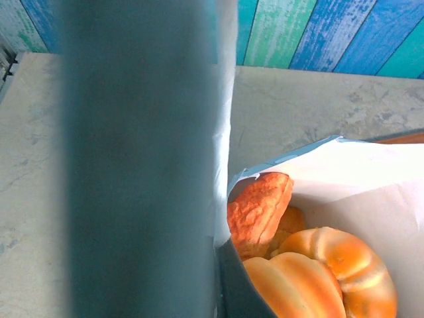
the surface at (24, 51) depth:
19.5 inches
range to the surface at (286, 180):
7.5 inches
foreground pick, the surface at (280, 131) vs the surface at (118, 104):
the surface at (118, 104)
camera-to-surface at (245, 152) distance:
16.5 inches
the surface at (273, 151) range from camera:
16.7 inches
